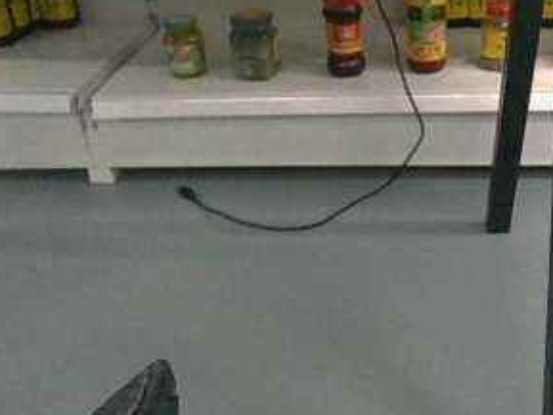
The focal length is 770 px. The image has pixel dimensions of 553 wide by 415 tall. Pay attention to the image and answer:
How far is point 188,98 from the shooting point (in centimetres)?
132.1

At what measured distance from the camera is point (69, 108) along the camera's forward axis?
136.0 cm

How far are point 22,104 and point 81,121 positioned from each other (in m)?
0.097

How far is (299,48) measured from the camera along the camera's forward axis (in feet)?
4.835

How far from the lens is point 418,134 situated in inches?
50.53

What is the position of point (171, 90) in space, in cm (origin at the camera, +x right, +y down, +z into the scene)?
(-17.4, -19.9, 135.8)

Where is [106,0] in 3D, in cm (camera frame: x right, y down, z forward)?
(-34.7, -43.2, 168.4)

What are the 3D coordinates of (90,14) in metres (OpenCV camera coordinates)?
(-0.381, -0.408, 1.704)

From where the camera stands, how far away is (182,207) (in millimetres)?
1351

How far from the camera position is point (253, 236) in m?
1.249

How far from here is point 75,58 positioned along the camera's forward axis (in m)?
1.504

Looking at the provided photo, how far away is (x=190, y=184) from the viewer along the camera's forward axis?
141.9 cm

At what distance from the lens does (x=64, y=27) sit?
1.676 m

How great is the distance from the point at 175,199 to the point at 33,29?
0.557 m
